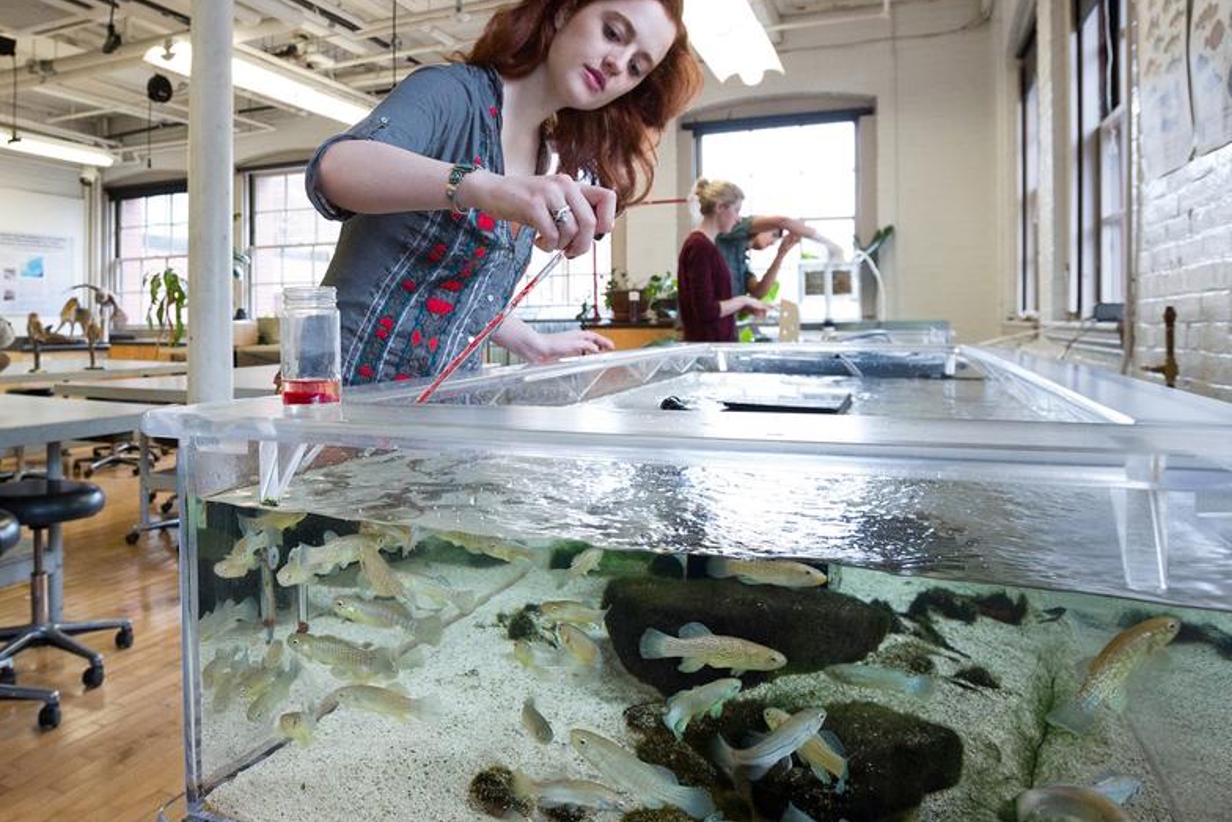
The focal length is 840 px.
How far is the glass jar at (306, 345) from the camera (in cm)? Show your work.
Endpoints: (310, 287), (309, 404)
Physical size ≈ 11.4 cm
Size in the image = sqrt((310 - 309)^2 + (404 - 287)^2) = 117 px
Depth = focal length * physical size / size in the image = 840 * 11.4 / 117 = 81.8 cm
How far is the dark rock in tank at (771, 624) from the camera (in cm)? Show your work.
Endpoints: (606, 627), (894, 627)
Physical size ≈ 20.5 cm
Size in the image = 894 - 606 = 288 px
Depth = focal length * physical size / size in the image = 840 * 20.5 / 288 = 59.8 cm
